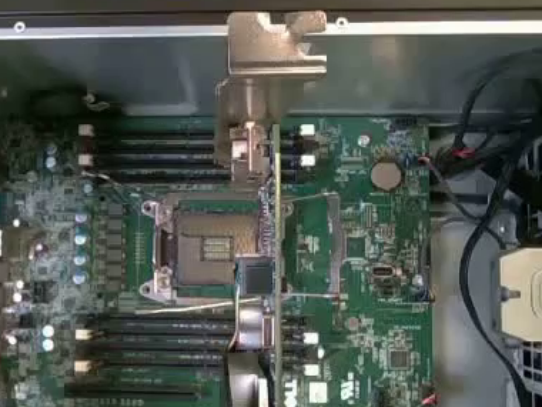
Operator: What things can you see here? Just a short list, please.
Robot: Motherboard, memory slots, processor socket, card with metal bracket, coin-shaped battery, black cables, metal case
Operator: What's the depth of the motherboard near column 384, row 323 in this frame? No need to be exact.
Robot: Its depth is about 368 millimeters.
Operator: Does point column 80, row 27 appear closer to the camera than the point near column 248, row 397 in this picture?
Robot: nope
Operator: Estimate how far from the lens point column 517, row 280 is. No need to be exact.
Robot: The depth is 294 millimeters.
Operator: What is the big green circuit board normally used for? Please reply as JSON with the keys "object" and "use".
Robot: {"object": "motherboard", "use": "connecting a computer's processor, memory and other parts so they work together"}
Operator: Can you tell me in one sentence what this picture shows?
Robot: It looks down into an open computer case with a green motherboard, and a circuit card with a metal bracket is seen edge-on above it.
